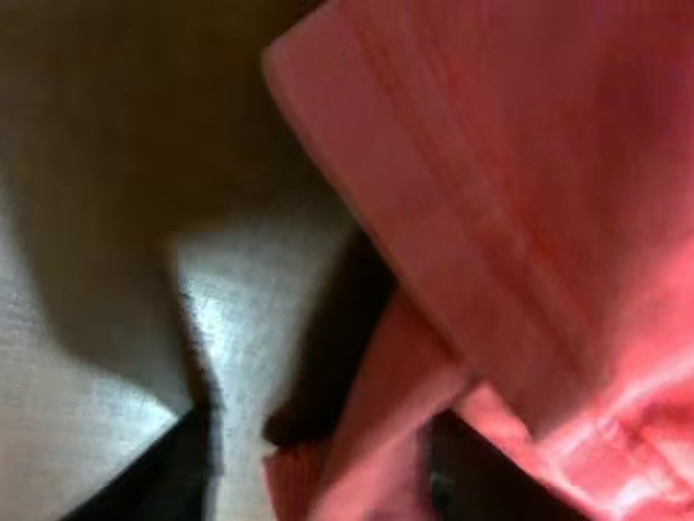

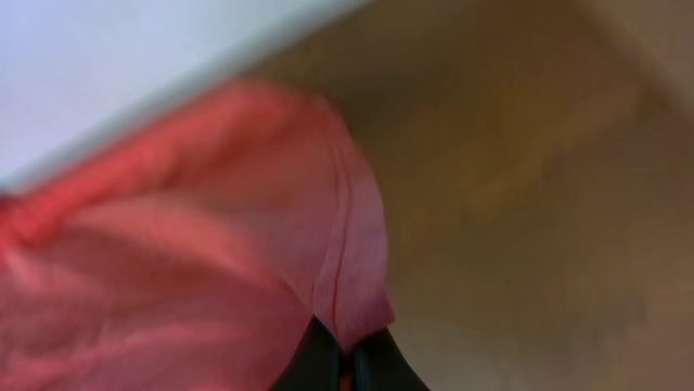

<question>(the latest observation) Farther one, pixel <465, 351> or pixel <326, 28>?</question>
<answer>pixel <326, 28></answer>
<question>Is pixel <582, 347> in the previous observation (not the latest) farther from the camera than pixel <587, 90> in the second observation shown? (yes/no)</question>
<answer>No</answer>
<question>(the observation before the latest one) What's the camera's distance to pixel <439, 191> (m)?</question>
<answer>0.070</answer>
